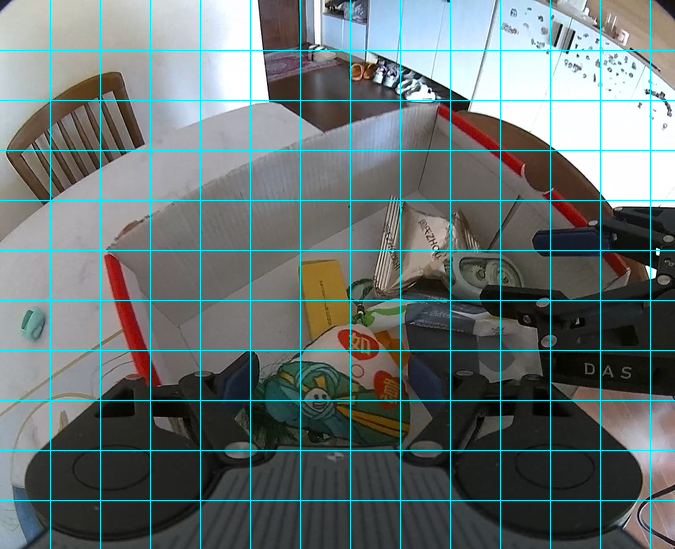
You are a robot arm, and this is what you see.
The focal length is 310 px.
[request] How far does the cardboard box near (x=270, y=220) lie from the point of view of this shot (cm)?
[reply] 22.7
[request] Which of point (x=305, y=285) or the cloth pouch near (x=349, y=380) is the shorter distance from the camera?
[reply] cloth pouch near (x=349, y=380)
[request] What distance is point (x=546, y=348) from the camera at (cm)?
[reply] 9.9
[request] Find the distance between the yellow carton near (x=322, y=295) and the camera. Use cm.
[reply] 22.2
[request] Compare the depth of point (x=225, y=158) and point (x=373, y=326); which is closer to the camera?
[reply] point (x=373, y=326)
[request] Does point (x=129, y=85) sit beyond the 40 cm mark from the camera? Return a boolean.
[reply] True
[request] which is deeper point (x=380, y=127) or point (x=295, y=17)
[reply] point (x=295, y=17)
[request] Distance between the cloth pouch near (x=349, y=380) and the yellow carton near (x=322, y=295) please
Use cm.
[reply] 8.9
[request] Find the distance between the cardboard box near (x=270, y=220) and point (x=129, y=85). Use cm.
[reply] 101.2
